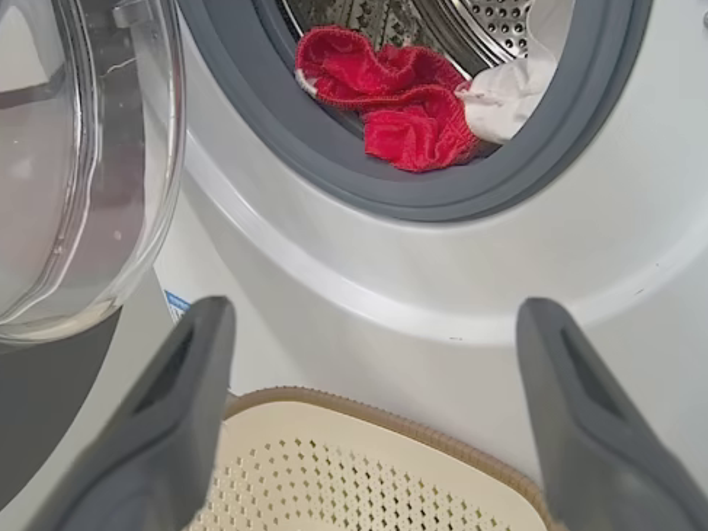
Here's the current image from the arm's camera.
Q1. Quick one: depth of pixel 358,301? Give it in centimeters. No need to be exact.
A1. ~49 cm

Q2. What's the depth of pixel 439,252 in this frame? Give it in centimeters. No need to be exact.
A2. ~43 cm

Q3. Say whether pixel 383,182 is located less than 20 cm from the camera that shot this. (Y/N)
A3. N

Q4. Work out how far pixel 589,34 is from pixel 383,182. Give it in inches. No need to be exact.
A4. ~7 in

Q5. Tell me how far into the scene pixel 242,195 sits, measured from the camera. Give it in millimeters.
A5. ~522 mm

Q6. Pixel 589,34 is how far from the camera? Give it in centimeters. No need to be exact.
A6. ~29 cm

